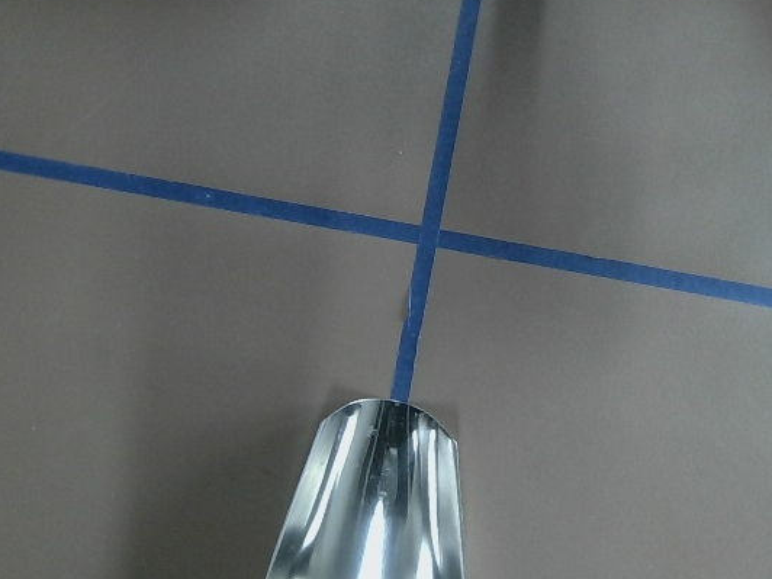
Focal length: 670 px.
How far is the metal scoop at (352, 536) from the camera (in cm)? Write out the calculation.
True size ~ 9.0 cm
Endpoints: (280, 536), (460, 536)
Size in the image = 460 - 280 = 180 px
Depth = focal length * true size / size in the image = 670 * 9.0 / 180 = 33.5 cm
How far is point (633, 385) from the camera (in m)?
0.361
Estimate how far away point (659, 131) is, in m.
0.361
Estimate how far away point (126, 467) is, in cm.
35.3
